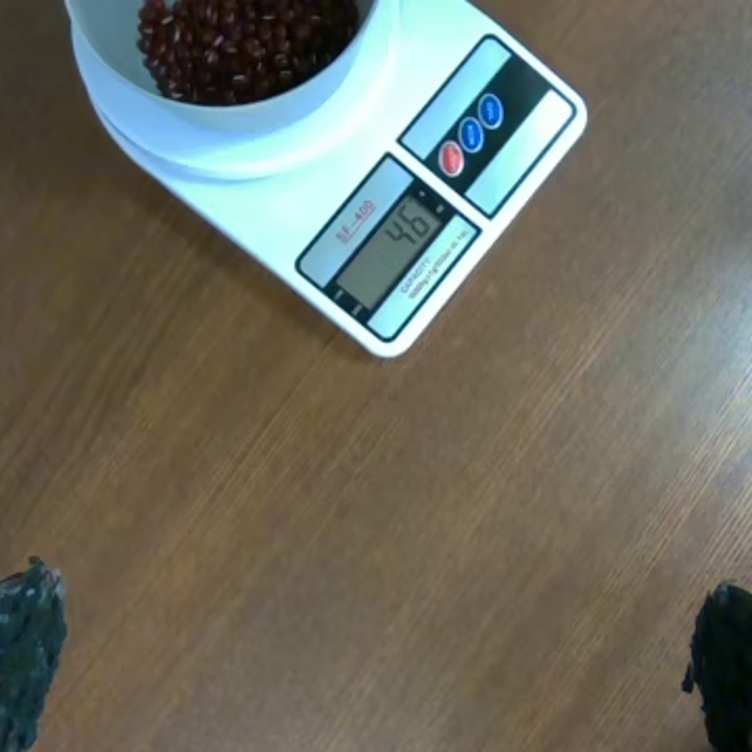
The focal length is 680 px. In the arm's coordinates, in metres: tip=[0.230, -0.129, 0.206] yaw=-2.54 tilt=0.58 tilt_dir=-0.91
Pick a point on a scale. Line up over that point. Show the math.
Scale: at (368, 195)
Spot straight below the gripper: (403, 508)
Gap right in the image: about -0.017 m
Gap up in the image: about 0.138 m
Image right, in the arm's axes = (cos(yaw), sin(yaw)) = (cos(-2.54), sin(-2.54)) = (-0.824, -0.566)
Image up, in the arm's axes = (-sin(yaw), cos(yaw)) = (0.566, -0.824)
Move = gap right * image right + gap up * image up = -0.017 * (-0.824, -0.566) + 0.138 * (0.566, -0.824) = (0.092, -0.104) m
New position = tip + move = (0.230, -0.129) + (0.092, -0.104) = (0.322, -0.233) m
Distance to move = sqrt(0.092^2 + (-0.104)^2) = 0.139 m
Lined up already (within 0.02 m)? 0.139 >= 0.02, so no
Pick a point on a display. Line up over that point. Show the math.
Display: at (410, 228)
Spot straight below the gripper: (403, 508)
Gap right in the image: about 0.001 m
Gap up in the image: about 0.124 m
Image right, in the arm's axes = (cos(yaw), sin(yaw)) = (cos(-2.54), sin(-2.54)) = (-0.824, -0.566)
Image up, in the arm's axes = (-sin(yaw), cos(yaw)) = (0.566, -0.824)
Move = gap right * image right + gap up * image up = 0.001 * (-0.824, -0.566) + 0.124 * (0.566, -0.824) = (0.069, -0.103) m
New position = tip + move = (0.230, -0.129) + (0.069, -0.103) = (0.299, -0.232) m
Distance to move = sqrt(0.069^2 + (-0.103)^2) = 0.124 m
Lined up already (within 0.02 m)? 0.124 >= 0.02, so no
